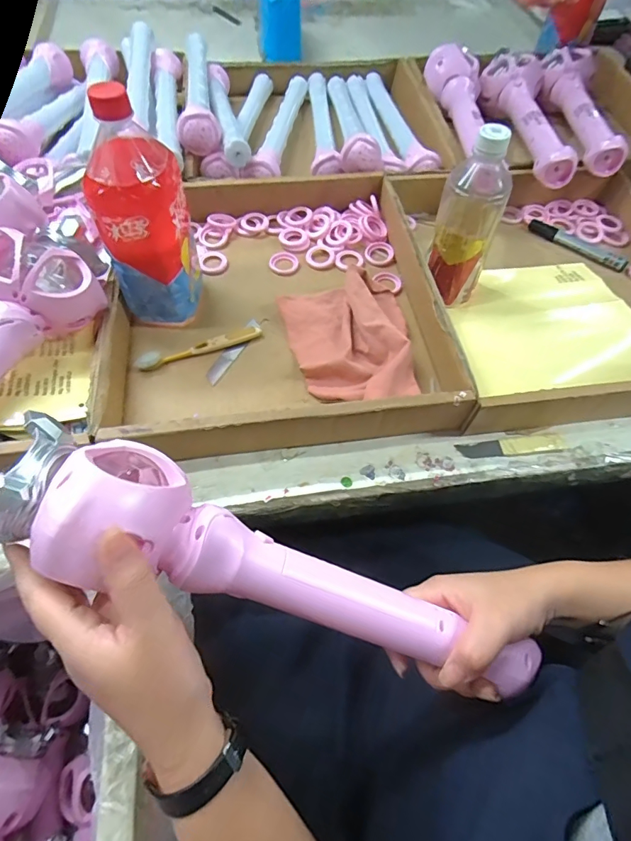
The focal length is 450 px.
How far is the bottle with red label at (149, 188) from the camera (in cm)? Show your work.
Opposite edges: (112, 80), (160, 324)
Real size across the line of sight ≈ 24.0 cm
Size in pixels = sqrt((160 - 112)^2 + (324 - 80)^2) = 249 px
Distance from the camera = focal length * real size / size in pixels = 450 * 24.0 / 249 = 43.4 cm
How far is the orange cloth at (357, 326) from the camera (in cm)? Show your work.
Opposite edges: (348, 269), (386, 398)
Real size across the line of sight ≈ 14.8 cm
Size in pixels = sqrt((386 - 348)^2 + (398 - 269)^2) = 134 px
Distance from the camera = focal length * real size / size in pixels = 450 * 14.8 / 134 = 49.7 cm
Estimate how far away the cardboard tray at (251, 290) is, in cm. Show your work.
Opposite edges: (88, 397), (476, 397)
Real size across the line of sight ≈ 43.9 cm
Size in pixels = 476 - 88 = 388 px
Distance from the camera = focal length * real size / size in pixels = 450 * 43.9 / 388 = 50.9 cm
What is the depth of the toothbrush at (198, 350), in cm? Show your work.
Opposite edges: (133, 366), (262, 332)
Real size across the line of sight ≈ 14.6 cm
Size in pixels = sqrt((262 - 133)^2 + (366 - 332)^2) = 133 px
Distance from the camera = focal length * real size / size in pixels = 450 * 14.6 / 133 = 49.4 cm
